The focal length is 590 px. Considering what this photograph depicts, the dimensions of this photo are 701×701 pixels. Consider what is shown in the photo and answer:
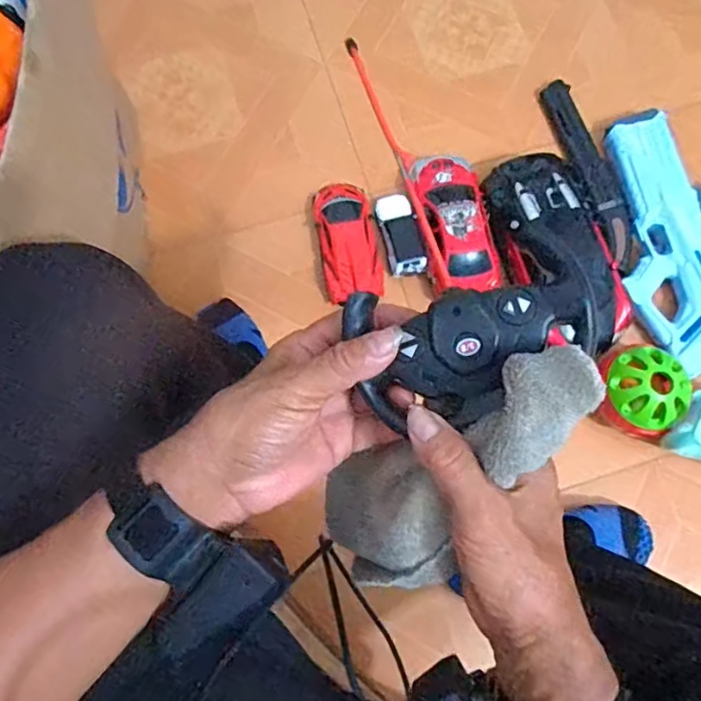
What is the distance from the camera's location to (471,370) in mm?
320

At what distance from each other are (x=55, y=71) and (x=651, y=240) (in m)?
0.775

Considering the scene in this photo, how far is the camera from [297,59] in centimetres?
94.2

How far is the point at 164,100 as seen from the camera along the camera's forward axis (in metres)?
0.944

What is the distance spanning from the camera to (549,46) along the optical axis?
96.7 centimetres

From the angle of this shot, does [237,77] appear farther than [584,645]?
Yes

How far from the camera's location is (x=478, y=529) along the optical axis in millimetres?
292

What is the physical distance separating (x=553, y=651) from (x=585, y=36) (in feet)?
3.314

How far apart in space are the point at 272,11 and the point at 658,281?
74.3 cm

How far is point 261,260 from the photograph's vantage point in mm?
885

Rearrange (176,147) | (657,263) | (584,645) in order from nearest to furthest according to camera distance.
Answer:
(584,645) → (657,263) → (176,147)

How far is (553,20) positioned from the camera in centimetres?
97.7

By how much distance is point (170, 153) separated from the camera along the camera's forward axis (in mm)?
926

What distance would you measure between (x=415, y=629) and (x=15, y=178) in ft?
2.257

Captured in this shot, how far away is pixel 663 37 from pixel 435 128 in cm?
44.2

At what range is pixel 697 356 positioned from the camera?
80.9 centimetres

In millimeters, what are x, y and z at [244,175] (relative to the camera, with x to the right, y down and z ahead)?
(-165, -272, 915)

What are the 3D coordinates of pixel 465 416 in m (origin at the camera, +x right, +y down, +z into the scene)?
(0.062, 0.035, 0.323)

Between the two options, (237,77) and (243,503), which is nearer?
(243,503)

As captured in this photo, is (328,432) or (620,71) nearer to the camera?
(328,432)

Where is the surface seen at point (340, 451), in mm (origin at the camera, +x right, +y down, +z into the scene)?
(-6, 61, 364)

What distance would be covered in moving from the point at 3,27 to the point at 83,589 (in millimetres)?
582

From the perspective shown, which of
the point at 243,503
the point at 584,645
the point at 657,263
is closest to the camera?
the point at 584,645
